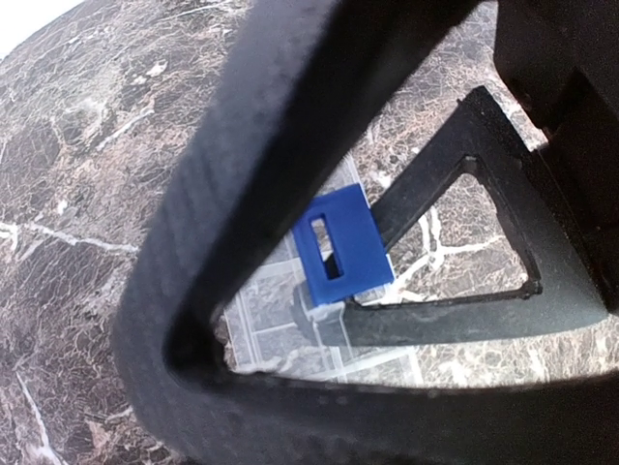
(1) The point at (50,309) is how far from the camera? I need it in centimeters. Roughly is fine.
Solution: I'd say 14 cm.
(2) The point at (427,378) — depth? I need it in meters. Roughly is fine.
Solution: Roughly 0.14 m.
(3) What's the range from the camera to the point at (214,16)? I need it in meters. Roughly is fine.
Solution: That's 0.21 m.
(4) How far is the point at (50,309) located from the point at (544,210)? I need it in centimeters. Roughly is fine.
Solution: I'd say 21 cm.
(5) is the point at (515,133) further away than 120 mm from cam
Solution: no
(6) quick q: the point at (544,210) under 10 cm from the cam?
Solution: yes
